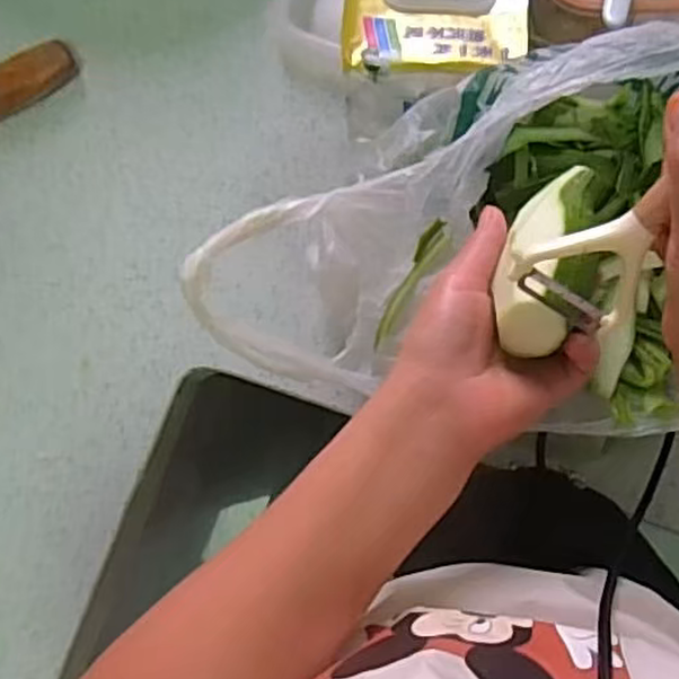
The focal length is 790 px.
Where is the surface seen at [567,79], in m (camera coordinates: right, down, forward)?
(0.122, -0.138, 0.408)

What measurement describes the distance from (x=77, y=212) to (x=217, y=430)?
0.621ft

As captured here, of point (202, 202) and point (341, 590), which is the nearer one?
point (341, 590)

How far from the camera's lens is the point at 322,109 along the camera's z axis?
60.3cm

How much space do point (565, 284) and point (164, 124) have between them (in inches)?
14.50

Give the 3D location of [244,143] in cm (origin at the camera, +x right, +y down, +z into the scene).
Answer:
(-6.3, -14.2, 60.8)

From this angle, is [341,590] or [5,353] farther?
[5,353]

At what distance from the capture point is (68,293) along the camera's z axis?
61.0cm

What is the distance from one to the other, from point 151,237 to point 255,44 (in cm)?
16.2

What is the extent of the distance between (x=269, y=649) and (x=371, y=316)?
0.642 ft

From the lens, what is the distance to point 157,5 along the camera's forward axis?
63.3 cm

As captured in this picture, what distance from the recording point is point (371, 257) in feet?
1.412

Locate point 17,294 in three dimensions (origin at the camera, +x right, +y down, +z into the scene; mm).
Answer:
(-218, -30, 617)

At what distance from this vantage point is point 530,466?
0.467 m

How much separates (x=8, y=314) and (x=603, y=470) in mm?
433

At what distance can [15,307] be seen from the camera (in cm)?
61.6

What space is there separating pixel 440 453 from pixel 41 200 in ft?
1.316

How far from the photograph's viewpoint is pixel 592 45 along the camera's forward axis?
41.3 cm

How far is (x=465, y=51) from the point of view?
0.485m

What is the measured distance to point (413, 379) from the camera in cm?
34.9
